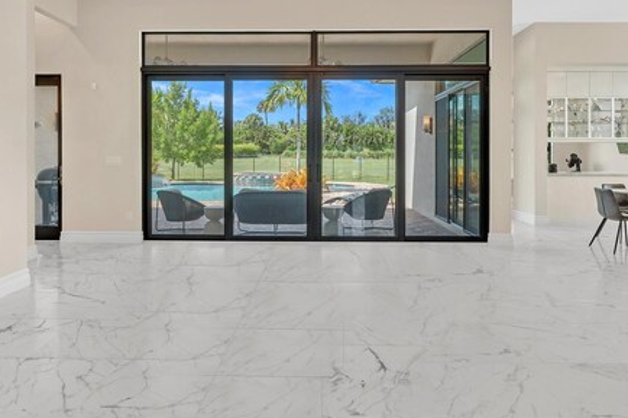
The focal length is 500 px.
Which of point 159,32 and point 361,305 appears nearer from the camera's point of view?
point 361,305

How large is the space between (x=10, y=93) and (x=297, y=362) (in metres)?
3.50

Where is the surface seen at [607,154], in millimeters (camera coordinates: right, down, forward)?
(5536, -1049, 9392)

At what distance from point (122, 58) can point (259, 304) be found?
4411 millimetres

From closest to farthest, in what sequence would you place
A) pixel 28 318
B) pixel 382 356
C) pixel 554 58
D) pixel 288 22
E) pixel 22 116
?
pixel 382 356 < pixel 28 318 < pixel 22 116 < pixel 288 22 < pixel 554 58

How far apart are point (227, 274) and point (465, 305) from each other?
7.63ft

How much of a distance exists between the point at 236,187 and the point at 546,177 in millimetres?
5403

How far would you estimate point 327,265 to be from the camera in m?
5.45

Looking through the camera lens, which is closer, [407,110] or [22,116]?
[22,116]

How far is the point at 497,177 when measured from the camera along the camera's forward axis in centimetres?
659

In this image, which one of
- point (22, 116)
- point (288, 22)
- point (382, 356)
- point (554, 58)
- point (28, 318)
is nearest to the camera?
point (382, 356)

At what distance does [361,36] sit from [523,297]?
404cm

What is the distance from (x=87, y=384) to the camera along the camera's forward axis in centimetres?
263

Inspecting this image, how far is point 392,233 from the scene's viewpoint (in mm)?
6872

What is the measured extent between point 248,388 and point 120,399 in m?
0.61

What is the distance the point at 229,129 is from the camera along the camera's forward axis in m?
6.81

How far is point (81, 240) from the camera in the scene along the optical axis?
22.5 ft

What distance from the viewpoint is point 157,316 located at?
3.75 meters

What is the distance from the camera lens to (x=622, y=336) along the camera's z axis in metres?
3.31

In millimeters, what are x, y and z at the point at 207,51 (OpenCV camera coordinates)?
(-1451, -2156, 6713)

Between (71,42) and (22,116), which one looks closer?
(22,116)

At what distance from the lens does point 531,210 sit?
8.74 metres

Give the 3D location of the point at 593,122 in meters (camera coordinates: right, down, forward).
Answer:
(5.07, -1.58, 8.97)
